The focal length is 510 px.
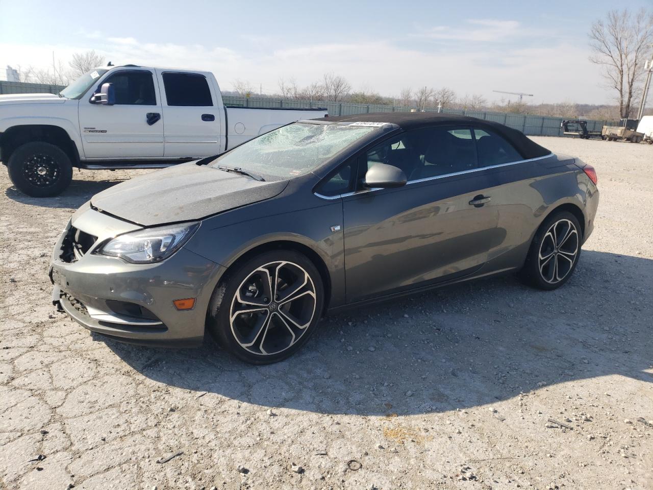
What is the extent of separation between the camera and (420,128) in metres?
4.13

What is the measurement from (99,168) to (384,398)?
705cm

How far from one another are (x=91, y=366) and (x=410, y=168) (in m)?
2.66

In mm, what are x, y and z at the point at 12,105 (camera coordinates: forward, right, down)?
(7734, -4726, -2092)

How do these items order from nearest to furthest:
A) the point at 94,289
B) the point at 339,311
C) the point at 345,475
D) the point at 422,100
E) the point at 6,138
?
the point at 345,475 → the point at 94,289 → the point at 339,311 → the point at 6,138 → the point at 422,100

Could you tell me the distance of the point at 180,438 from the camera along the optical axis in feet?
8.70

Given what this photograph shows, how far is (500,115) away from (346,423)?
46307 millimetres

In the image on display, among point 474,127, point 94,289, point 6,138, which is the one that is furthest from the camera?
point 6,138

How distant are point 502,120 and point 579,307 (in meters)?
43.1

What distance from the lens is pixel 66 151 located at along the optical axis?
8.31 meters

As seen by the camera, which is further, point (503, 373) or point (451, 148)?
point (451, 148)

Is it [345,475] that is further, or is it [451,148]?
[451,148]

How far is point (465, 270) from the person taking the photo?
4246 millimetres

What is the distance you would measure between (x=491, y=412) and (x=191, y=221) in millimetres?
2110

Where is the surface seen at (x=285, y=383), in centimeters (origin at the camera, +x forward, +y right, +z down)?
(322, -26, 86)

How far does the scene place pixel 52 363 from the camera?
3.29 metres

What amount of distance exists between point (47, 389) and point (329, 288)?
72.0 inches

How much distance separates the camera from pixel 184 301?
10.00 feet

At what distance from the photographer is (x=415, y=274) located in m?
3.93

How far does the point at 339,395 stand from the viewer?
310 centimetres

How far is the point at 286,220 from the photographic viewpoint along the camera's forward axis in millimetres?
3305

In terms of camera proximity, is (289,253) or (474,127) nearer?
(289,253)

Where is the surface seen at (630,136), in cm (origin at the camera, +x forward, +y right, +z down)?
(3509, 2078, -740)
